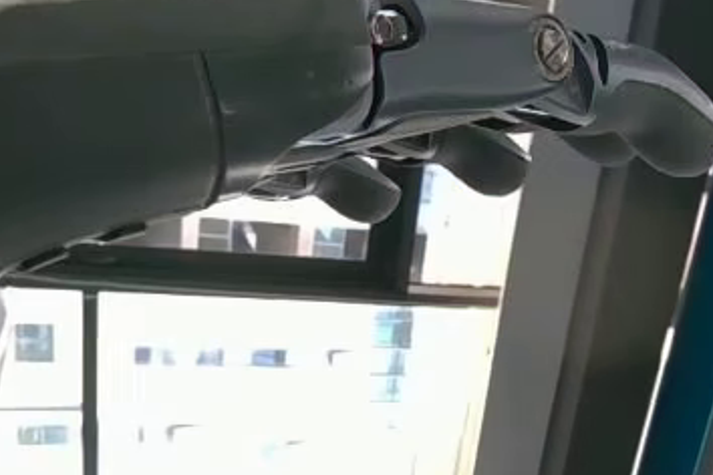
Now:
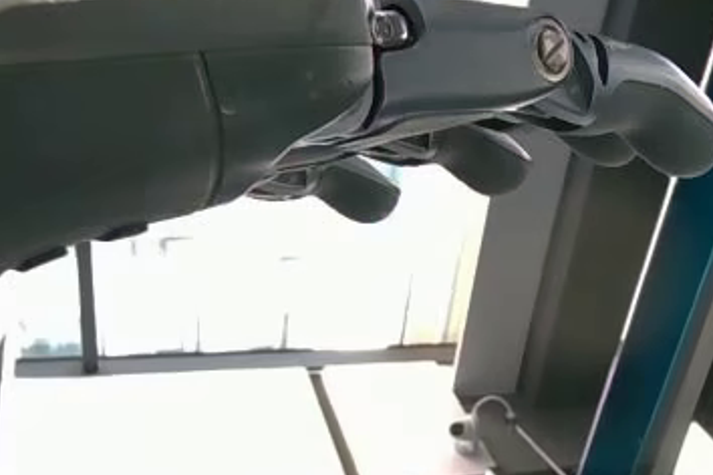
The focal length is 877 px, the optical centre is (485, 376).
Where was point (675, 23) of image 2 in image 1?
[659, 212]
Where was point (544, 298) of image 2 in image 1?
out of view
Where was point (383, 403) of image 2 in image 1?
out of view
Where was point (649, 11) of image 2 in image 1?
[633, 202]
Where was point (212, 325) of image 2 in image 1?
out of view
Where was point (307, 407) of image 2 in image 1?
out of view
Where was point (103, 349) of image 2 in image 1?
out of view
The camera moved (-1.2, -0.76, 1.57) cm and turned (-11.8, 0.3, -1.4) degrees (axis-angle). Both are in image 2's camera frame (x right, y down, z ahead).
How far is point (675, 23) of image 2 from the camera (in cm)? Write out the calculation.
In image 1: (659, 212)
Lens distortion: small
With the camera's turn undone = (659, 212) rotated by (11.8, -0.3, 1.4) degrees = (671, 20)
Parallax in x = 671 - 675 = -4 px, too small to triangulate
Depth: about 270.7 cm
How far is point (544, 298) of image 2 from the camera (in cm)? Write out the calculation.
In image 1: out of view, so can't triangulate
Depth: about 334.3 cm
